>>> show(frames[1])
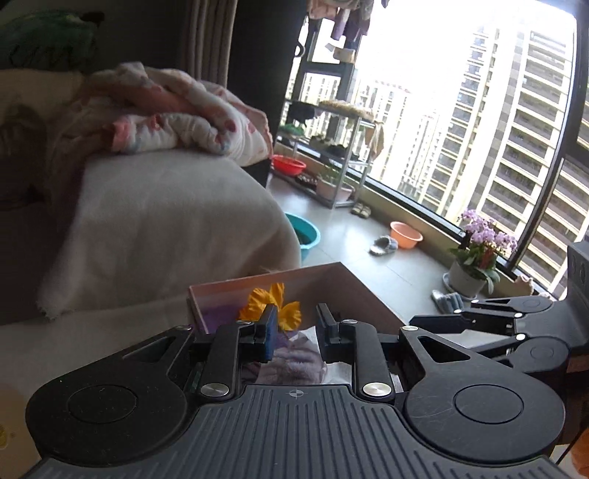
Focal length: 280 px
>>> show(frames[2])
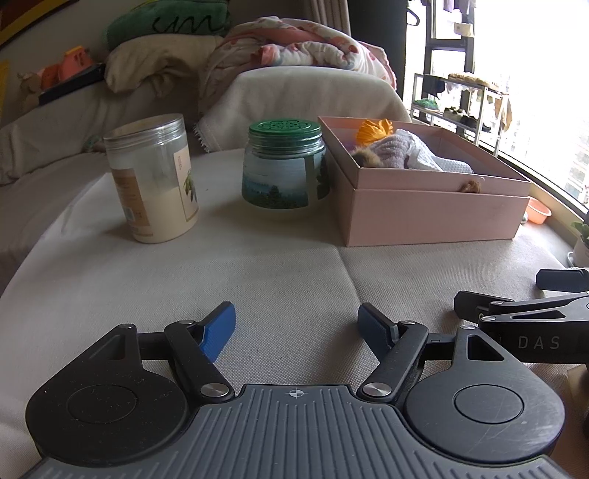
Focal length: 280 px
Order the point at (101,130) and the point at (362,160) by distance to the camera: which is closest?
point at (362,160)
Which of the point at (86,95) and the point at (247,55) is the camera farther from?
point at (86,95)
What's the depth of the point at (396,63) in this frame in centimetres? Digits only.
84.9
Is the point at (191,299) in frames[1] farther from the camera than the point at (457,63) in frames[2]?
No.
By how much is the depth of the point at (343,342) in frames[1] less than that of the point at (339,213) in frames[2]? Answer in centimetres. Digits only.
14.2
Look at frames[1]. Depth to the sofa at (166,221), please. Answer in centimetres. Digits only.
26.3
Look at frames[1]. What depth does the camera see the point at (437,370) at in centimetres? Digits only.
6.4
